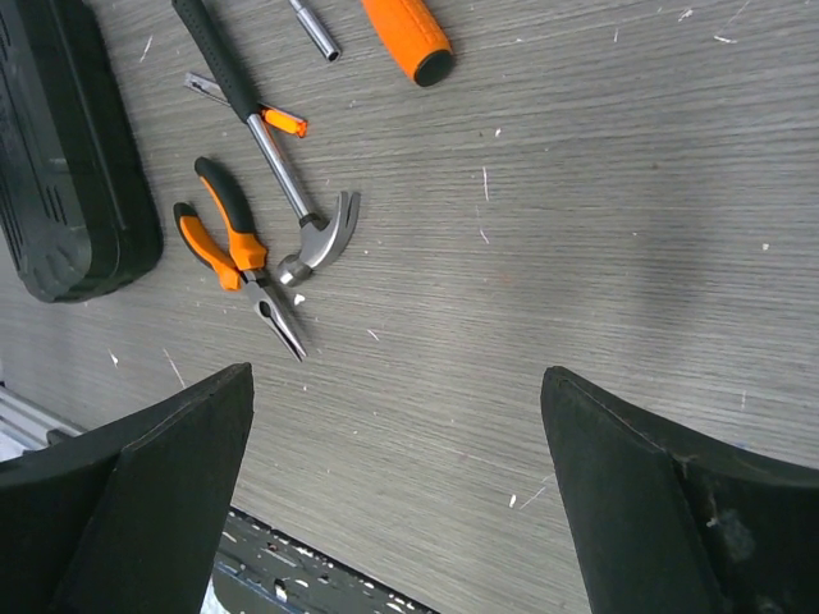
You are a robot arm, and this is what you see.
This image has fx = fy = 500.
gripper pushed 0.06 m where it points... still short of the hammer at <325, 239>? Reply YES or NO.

YES

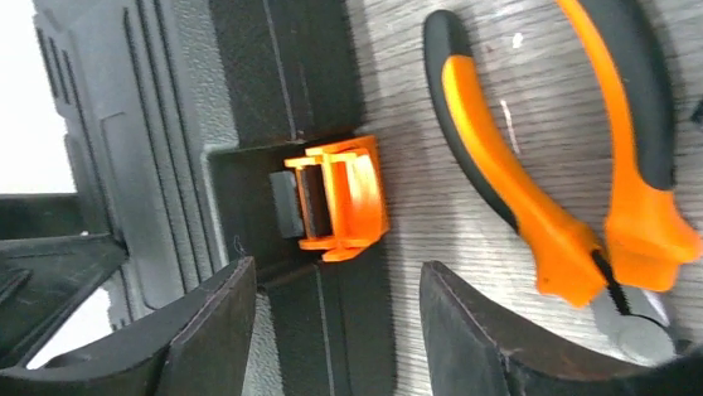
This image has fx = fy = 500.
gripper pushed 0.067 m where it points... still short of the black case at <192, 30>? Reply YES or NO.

NO

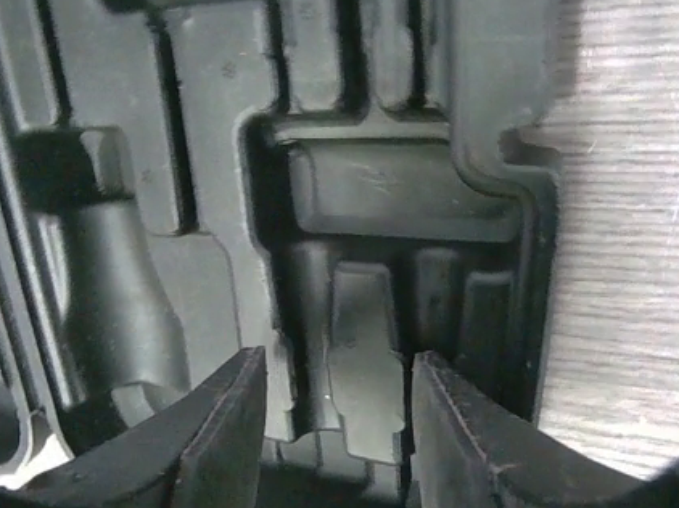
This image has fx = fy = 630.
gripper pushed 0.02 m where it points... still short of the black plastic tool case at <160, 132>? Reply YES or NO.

YES

